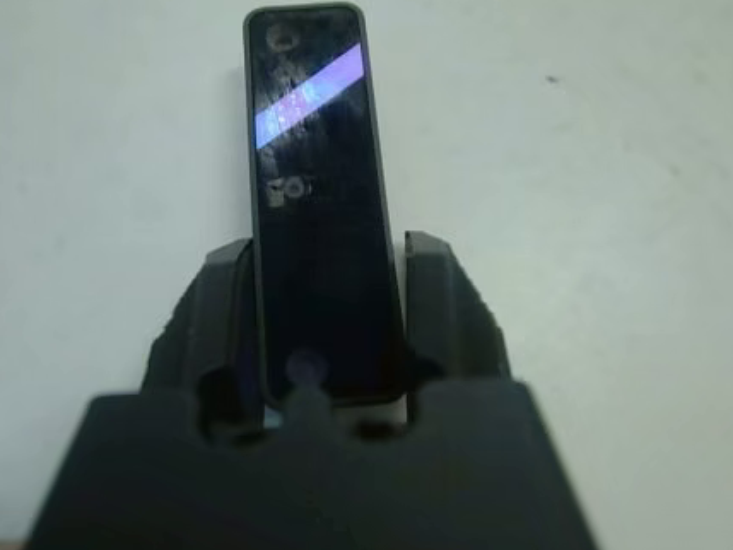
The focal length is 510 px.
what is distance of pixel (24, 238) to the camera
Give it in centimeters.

10.9

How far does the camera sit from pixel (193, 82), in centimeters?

12.4

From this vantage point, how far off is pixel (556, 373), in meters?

0.116

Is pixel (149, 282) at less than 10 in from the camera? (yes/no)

Yes.

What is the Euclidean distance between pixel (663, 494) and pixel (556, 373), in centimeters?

3.2

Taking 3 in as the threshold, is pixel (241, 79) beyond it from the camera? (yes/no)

Yes.

